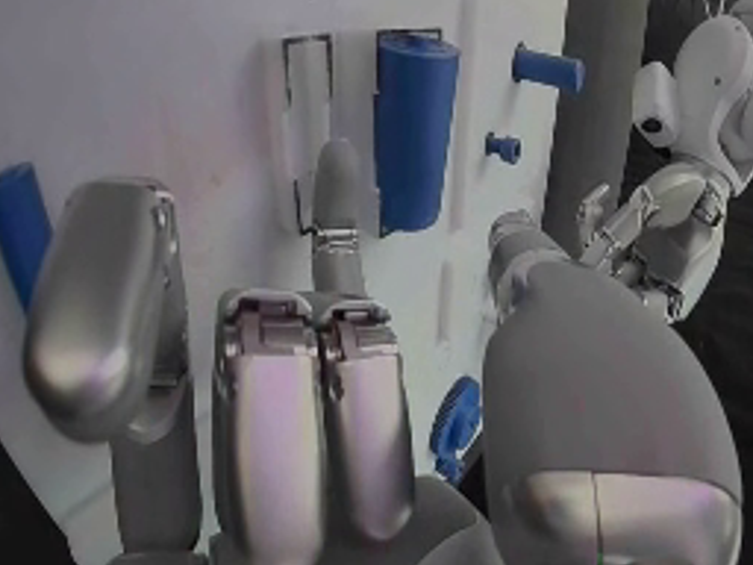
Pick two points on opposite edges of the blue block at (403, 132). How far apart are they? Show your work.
Actual span ≈ 3.0 cm
Edge pixels: (376, 131), (452, 135)
Apparent span = √((452 − 376)² + (135 − 131)²) = 76 px
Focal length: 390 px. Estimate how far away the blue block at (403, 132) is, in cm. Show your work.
Distance from the camera = focal length × actual span / apparent span = 390 × 3.0 / 76 = 15.4 cm
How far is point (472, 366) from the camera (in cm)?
31.6
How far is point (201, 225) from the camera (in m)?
0.118
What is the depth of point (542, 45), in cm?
26.3
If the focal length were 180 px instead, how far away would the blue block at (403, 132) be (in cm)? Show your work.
Distance from the camera = focal length × actual span / apparent span = 180 × 3.0 / 76 = 7.1 cm
